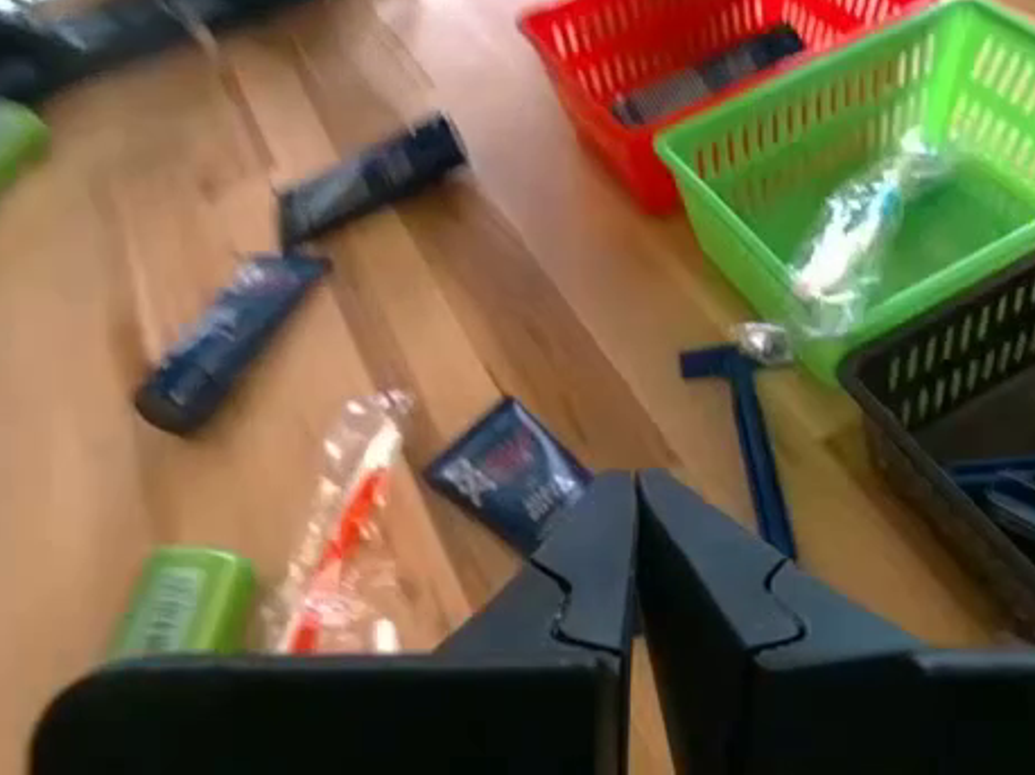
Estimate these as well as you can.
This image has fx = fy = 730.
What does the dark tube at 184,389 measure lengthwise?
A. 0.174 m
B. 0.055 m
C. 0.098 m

C

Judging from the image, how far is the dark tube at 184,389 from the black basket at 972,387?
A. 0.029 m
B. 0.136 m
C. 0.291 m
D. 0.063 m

C

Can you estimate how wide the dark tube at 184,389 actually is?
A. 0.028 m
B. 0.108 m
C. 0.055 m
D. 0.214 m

A

